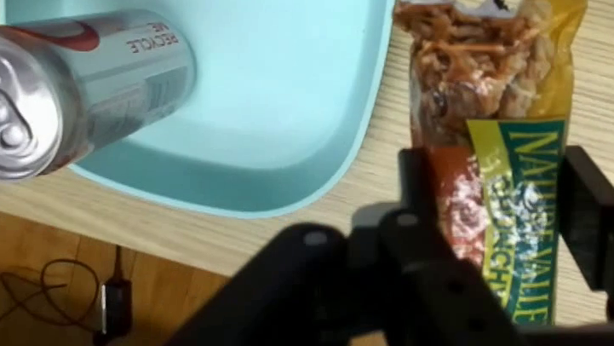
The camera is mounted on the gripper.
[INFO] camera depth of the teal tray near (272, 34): 313 mm
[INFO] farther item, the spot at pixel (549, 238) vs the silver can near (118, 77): the silver can near (118, 77)
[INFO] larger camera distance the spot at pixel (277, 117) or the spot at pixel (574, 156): the spot at pixel (277, 117)
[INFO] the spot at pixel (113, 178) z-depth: 321 mm
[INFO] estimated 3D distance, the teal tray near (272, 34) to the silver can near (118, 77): 87 mm
